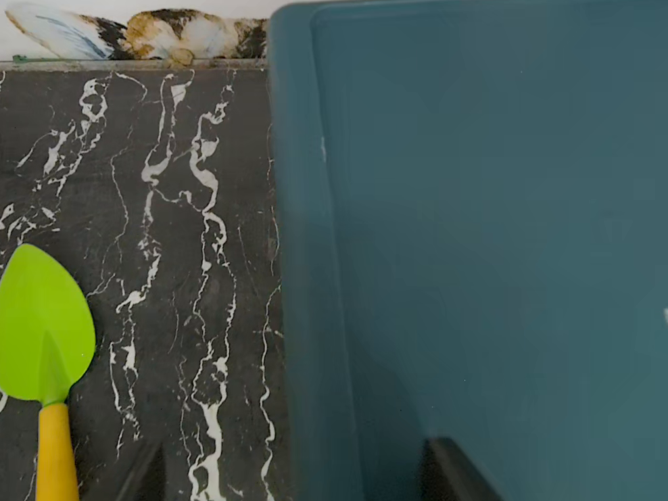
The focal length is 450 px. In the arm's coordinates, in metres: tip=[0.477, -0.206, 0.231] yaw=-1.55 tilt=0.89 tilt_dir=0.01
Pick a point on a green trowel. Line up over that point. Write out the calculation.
Green trowel: pixel (44, 330)
Where the gripper would land: (295, 462)
Gap right in the picture ≈ -0.175 m
Gap up in the picture ≈ 0.065 m
Picture right, in the arm's axes = (cos(yaw), sin(yaw)) = (cos(-1.55), sin(-1.55)) = (0.021, -1.000)
Picture up, in the arm's axes = (-sin(yaw), cos(yaw)) = (1.000, 0.021)
Move = gap right × picture right + gap up × picture up = -0.175 × (0.021, -1.000) + 0.065 × (1.000, 0.021) = (0.061, 0.176) m
New position = tip + move = (0.477, -0.206) + (0.061, 0.176) = (0.538, -0.030) m
Distance to move = √(0.061² + 0.176²) = 0.186 m
Lined up to begin with (within 0.02 m)? 0.186 ≥ 0.02, so no
